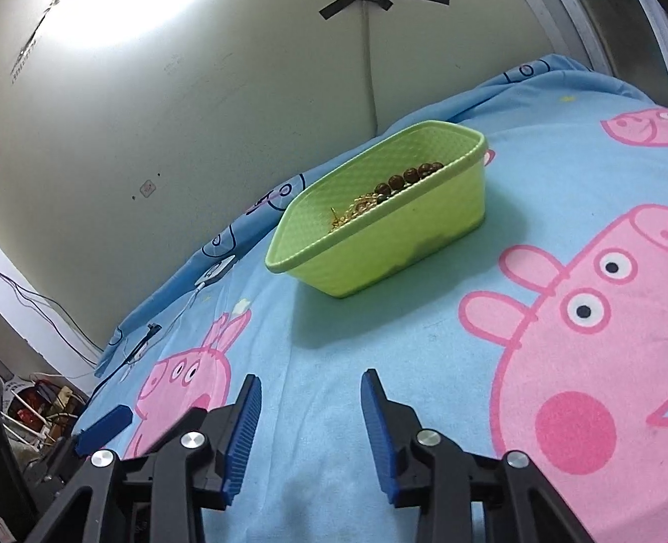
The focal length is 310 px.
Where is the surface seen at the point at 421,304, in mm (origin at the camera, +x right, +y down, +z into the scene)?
(50, 18, 171)

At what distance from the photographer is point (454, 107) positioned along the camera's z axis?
0.363m

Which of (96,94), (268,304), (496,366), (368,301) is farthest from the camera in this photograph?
(96,94)

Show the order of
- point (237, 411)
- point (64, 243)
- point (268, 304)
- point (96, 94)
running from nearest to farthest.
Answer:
1. point (237, 411)
2. point (268, 304)
3. point (96, 94)
4. point (64, 243)

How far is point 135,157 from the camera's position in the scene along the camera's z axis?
0.440 metres

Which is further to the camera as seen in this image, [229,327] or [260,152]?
[260,152]

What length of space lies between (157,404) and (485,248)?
349 mm

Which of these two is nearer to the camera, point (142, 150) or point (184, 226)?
point (142, 150)

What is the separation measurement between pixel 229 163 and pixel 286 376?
391 mm

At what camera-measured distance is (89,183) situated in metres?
0.454

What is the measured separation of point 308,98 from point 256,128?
0.093 meters

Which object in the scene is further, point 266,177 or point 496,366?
point 266,177

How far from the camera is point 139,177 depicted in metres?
0.461

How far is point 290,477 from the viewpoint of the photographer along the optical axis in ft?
0.413

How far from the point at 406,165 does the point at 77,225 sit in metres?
0.664

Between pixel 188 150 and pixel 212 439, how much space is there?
0.493 meters

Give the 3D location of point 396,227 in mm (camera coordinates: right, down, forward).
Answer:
(36, -26, 176)

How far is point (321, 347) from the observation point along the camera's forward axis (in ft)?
0.634

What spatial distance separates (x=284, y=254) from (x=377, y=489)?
17.8 centimetres

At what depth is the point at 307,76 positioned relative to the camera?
0.391 m

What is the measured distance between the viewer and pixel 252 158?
1.508 ft

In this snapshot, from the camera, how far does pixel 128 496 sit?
5.2cm

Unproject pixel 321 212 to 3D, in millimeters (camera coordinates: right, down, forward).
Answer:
(-12, -64, 331)
